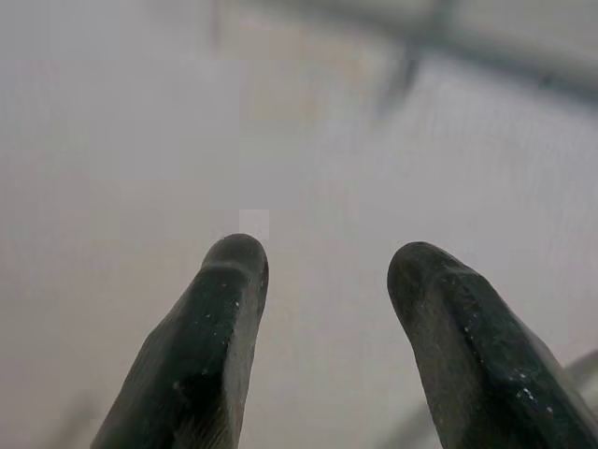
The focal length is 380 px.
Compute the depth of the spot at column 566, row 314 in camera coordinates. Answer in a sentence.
I'd estimate 21.7 cm.

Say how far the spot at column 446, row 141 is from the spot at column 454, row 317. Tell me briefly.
11.7 cm

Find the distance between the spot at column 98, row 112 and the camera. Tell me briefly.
About 17.7 cm.

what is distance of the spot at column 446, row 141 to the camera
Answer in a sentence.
The camera is 16.6 cm from the spot at column 446, row 141.

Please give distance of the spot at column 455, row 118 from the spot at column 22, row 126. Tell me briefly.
About 20.6 cm apart.

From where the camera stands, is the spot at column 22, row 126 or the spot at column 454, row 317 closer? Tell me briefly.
The spot at column 454, row 317, it seems.

